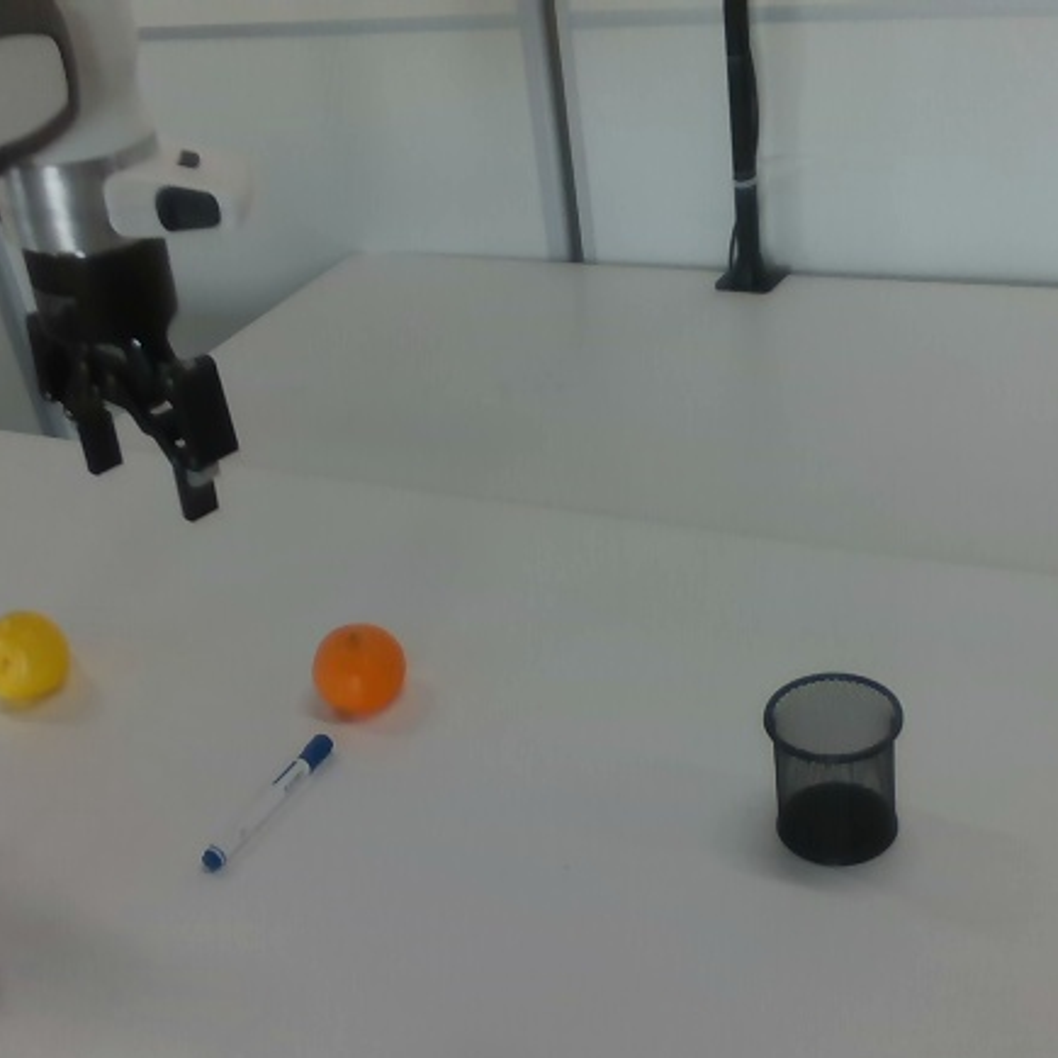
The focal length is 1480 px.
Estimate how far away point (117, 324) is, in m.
0.796
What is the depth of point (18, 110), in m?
0.673
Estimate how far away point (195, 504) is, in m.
0.858
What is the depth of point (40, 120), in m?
0.684
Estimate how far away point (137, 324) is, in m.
0.802
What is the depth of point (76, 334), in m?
0.797
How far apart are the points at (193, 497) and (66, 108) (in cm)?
23.4
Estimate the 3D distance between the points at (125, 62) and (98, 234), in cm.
8.7
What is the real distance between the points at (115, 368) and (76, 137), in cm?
13.8
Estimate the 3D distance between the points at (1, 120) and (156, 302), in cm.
15.5
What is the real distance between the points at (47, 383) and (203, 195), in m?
0.194
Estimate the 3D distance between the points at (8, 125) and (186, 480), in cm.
23.5
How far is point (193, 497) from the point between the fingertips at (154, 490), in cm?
5.3
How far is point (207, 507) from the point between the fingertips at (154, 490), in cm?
5.6
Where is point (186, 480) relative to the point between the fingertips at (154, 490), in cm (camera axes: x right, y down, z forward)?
3.1, -0.3, -4.8
